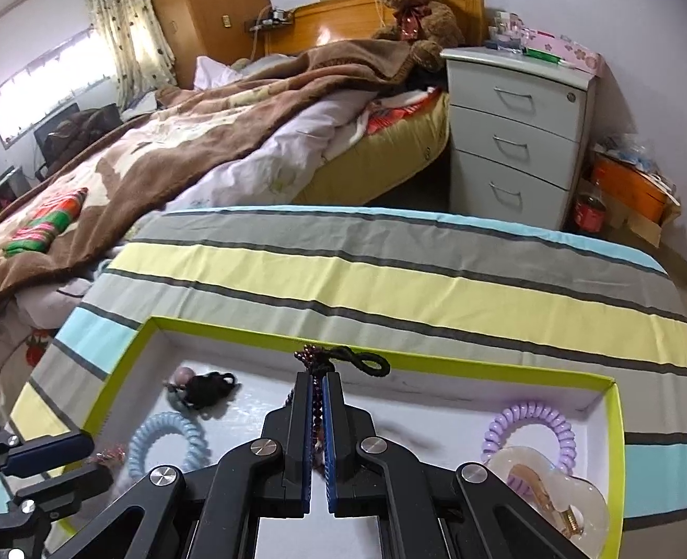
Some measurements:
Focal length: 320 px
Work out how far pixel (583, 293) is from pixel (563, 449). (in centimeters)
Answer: ~11.9 cm
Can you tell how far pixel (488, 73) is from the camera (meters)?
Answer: ~0.634 m
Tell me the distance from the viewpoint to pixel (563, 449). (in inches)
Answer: ~4.7 in
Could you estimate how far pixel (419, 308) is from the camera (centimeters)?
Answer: ~20.1 cm
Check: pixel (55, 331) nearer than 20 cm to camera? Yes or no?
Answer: No
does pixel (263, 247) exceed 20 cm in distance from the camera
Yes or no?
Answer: Yes
